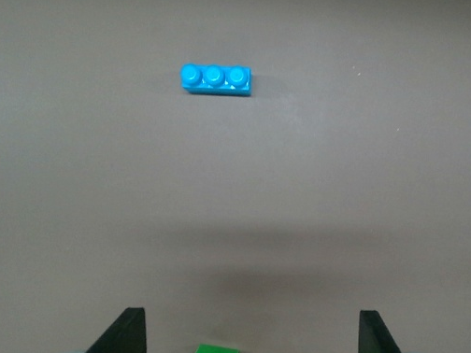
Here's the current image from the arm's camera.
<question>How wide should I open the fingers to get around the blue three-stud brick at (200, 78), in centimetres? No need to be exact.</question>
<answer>4</answer>
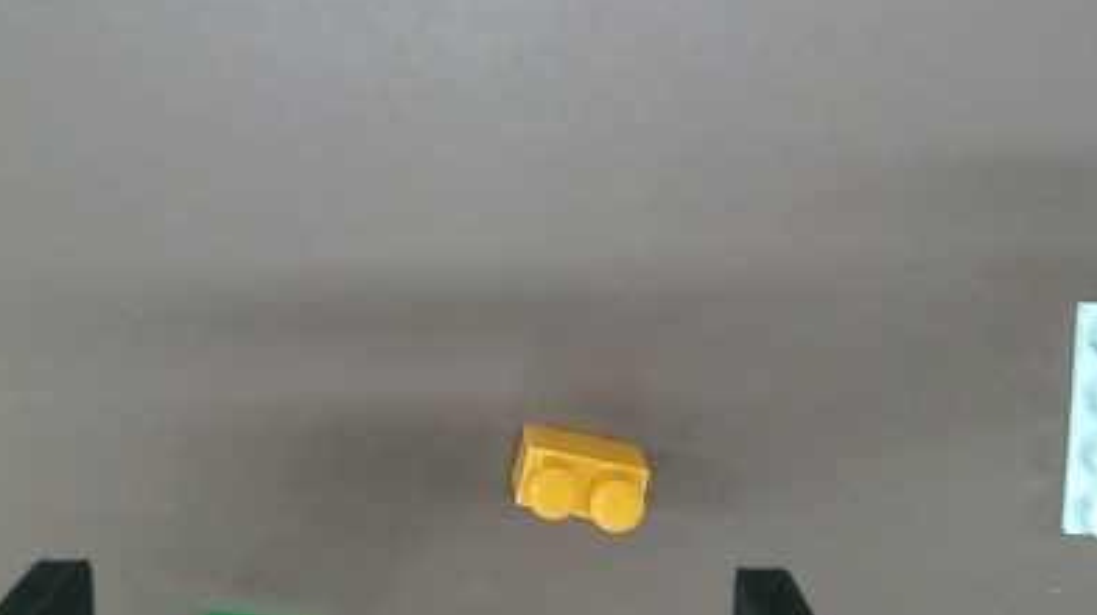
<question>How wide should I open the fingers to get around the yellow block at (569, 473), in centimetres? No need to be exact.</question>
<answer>4</answer>
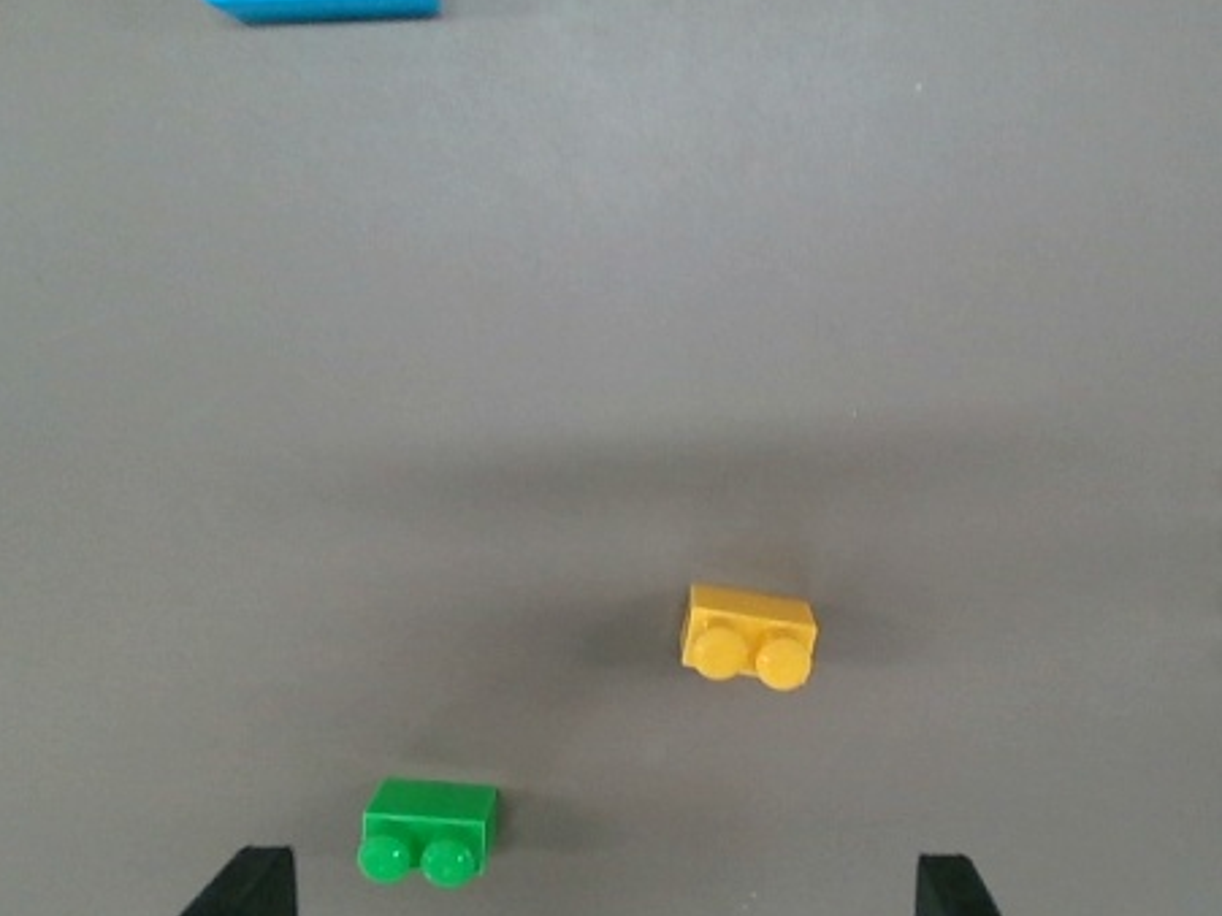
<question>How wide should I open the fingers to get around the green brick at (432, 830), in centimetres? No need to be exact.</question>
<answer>7</answer>
